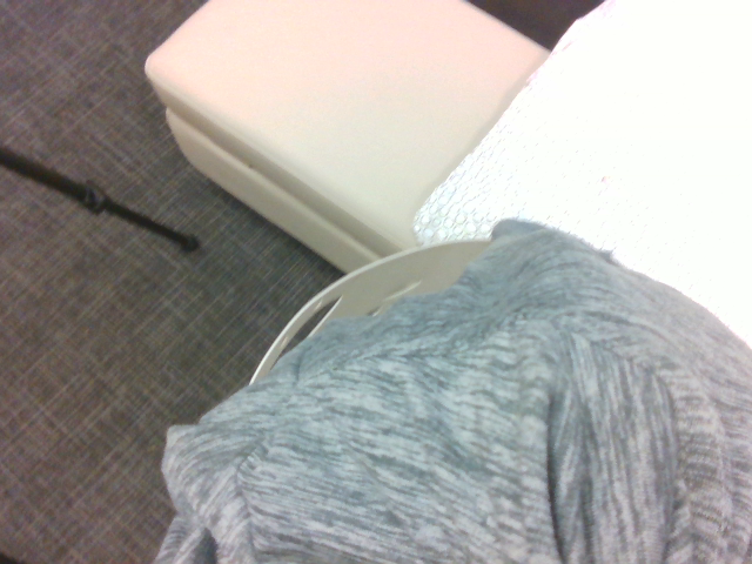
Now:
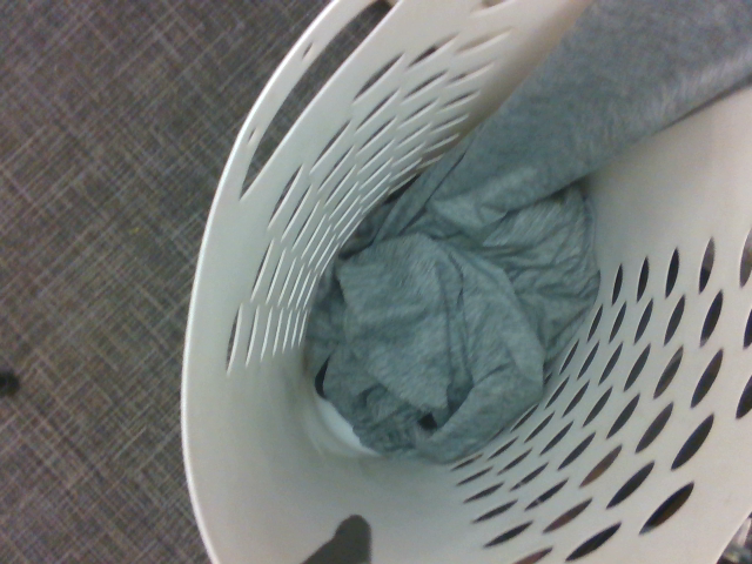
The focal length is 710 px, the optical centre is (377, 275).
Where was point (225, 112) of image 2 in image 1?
[240, 337]
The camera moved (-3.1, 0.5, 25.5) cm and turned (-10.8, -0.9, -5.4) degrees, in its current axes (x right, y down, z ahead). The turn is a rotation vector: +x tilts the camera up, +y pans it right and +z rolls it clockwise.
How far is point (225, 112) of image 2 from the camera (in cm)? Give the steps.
Match in image 1: (240, 337)
Lens distortion: small
With the camera's turn undone = (240, 337) rotated by (10.8, 0.9, 5.4) degrees = (252, 190)
Shift in y = 190 - 112 = 78 px
Pixels from centre = 190 - 275 = -85 px
Depth = (focal length * move down - pixels from centre * move ahead) / shift = (710 * 0.5 - (-85) * 25.5) / 78 = (355 - (-2167.5)) / 78 = 2522.5 / 78 = 32.3 cm
